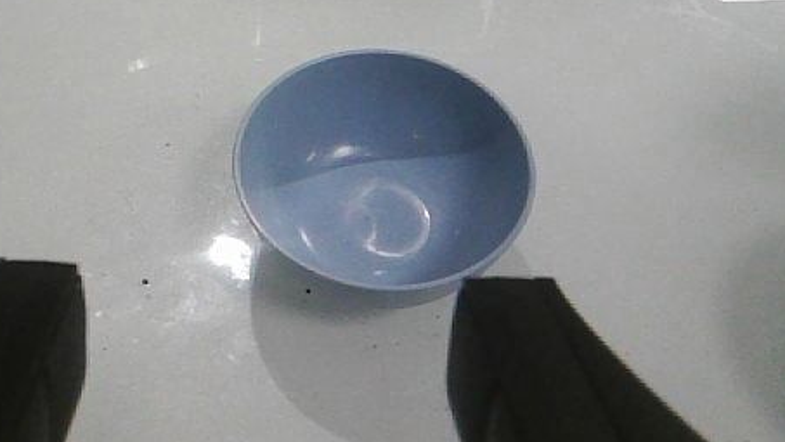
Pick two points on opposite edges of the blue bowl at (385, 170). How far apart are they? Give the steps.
Actual size ≈ 13.2 cm
Opposite edges: (234, 170), (531, 170)
Size in the image = 531 − 234 = 297 px
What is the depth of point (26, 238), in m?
0.422
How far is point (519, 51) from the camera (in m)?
0.495
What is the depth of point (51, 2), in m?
0.529
